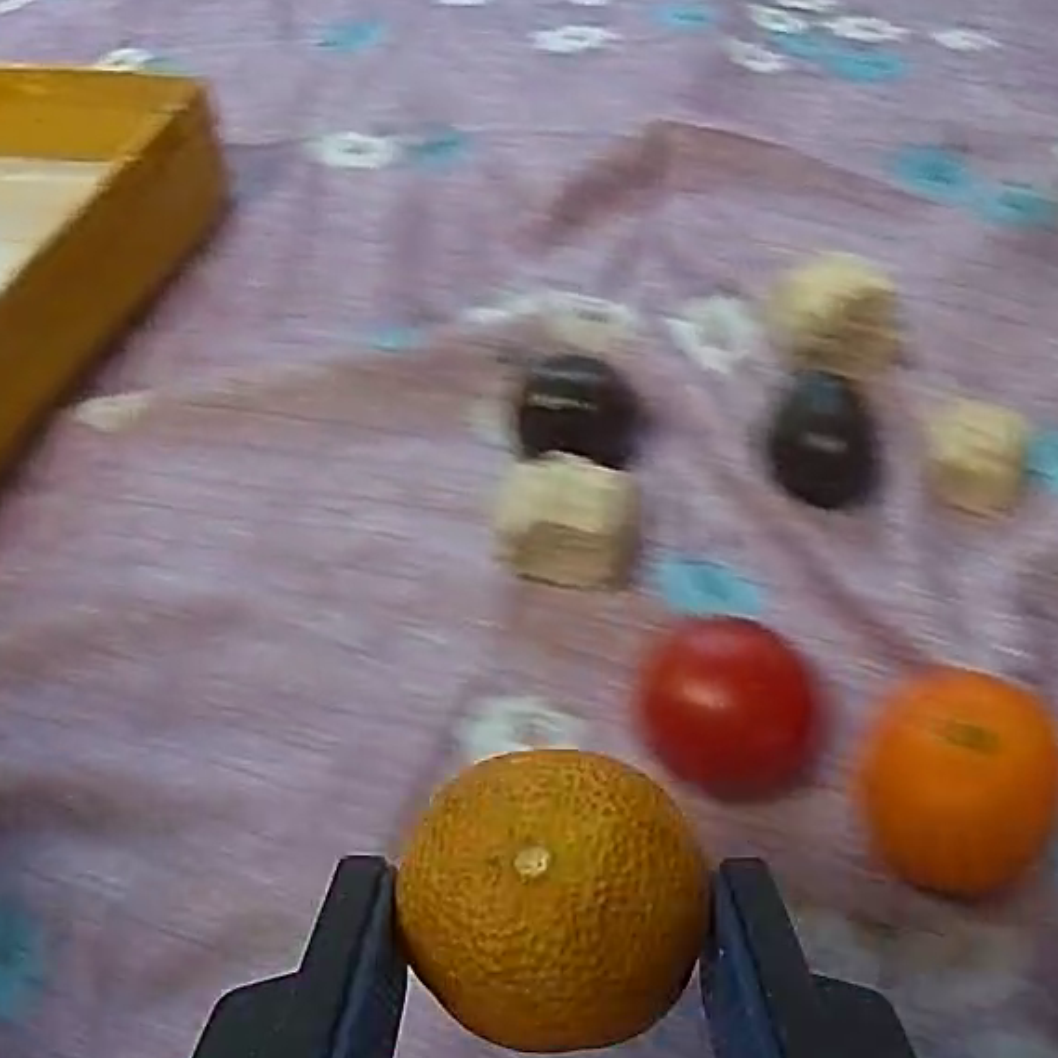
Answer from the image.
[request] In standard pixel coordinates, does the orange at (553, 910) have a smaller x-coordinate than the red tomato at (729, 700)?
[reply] yes
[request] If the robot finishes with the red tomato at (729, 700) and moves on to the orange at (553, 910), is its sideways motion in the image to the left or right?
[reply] left
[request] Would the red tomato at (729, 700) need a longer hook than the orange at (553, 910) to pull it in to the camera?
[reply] yes
